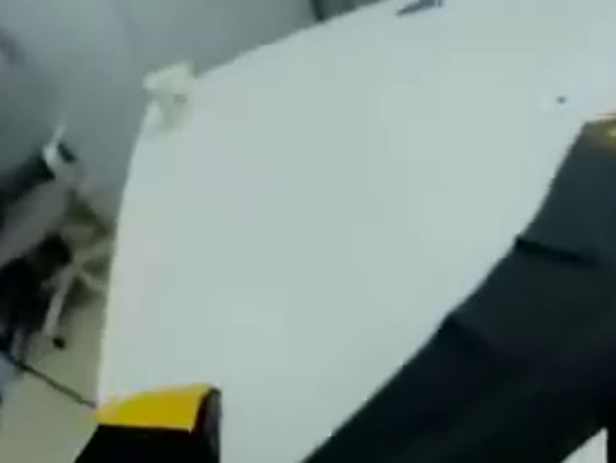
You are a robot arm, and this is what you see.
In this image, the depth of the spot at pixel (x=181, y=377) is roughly 327 mm.
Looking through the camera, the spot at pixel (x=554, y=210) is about 298 mm away.
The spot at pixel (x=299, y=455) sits 249 mm from the camera.
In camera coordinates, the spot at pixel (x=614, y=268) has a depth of 240 mm.
